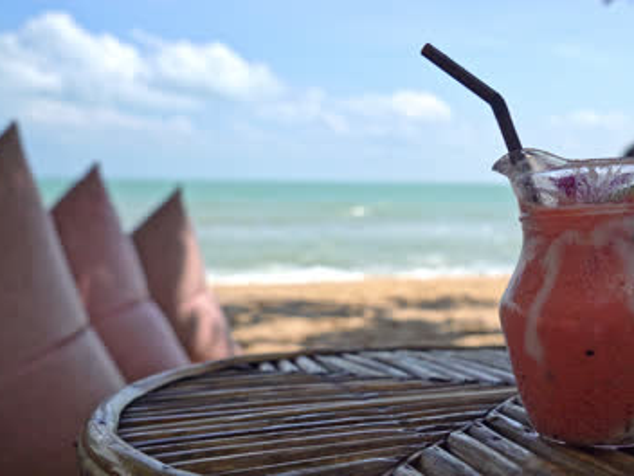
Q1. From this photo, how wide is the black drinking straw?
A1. 7 mm

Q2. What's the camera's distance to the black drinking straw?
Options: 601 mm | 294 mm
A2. 601 mm

